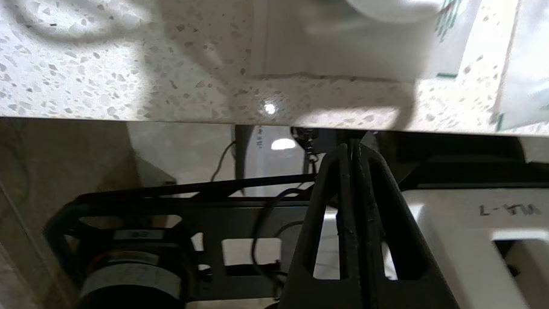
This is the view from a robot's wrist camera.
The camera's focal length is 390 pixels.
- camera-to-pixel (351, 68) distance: 18 cm
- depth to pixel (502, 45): 18 cm
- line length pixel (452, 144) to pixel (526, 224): 12 cm
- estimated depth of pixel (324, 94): 20 cm
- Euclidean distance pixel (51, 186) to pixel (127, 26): 77 cm
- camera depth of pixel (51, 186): 83 cm
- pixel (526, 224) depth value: 33 cm
